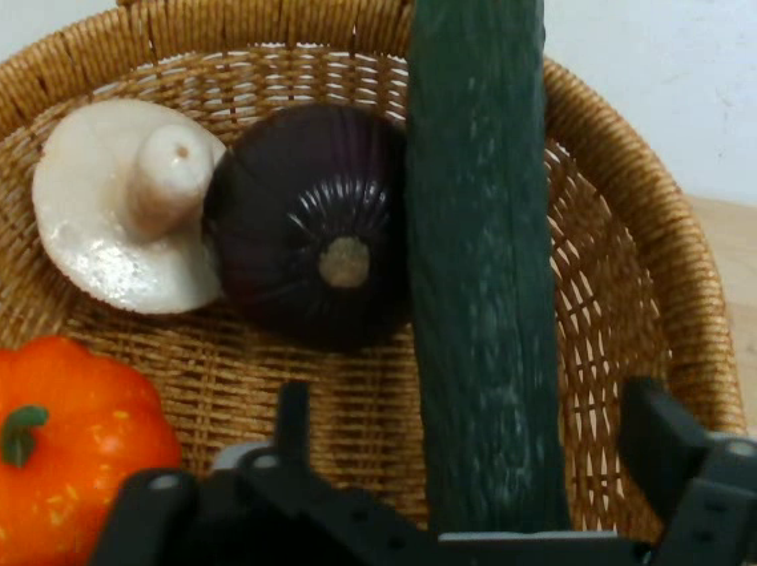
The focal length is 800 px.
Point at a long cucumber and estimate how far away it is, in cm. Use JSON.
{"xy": [482, 266], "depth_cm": 20.8}
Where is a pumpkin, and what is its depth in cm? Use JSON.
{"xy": [19, 473], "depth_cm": 22.9}
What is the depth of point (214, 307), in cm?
30.7
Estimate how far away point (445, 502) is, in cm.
20.0
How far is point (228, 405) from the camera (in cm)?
29.3
